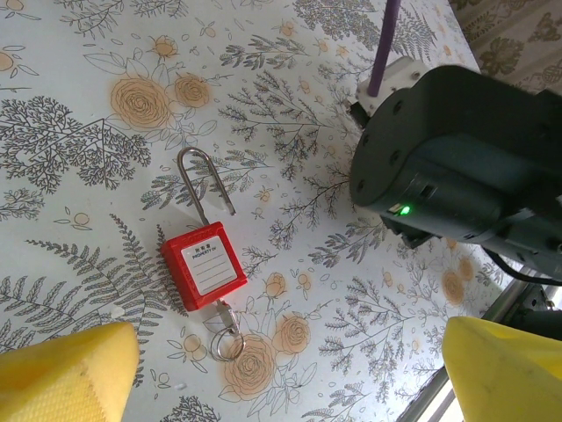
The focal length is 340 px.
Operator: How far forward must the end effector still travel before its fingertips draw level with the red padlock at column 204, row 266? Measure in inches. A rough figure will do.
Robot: About 4 inches
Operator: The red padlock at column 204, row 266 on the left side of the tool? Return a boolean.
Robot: True
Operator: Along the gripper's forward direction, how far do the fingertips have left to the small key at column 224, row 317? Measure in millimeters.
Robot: About 101 millimeters
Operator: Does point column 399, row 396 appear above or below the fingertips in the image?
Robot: Below
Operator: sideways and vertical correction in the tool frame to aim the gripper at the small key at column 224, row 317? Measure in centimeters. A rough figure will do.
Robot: Left: 4 centimeters; down: 9 centimeters
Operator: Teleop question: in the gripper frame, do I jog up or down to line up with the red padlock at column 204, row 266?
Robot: Down
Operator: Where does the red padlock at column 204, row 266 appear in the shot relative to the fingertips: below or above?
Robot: Above
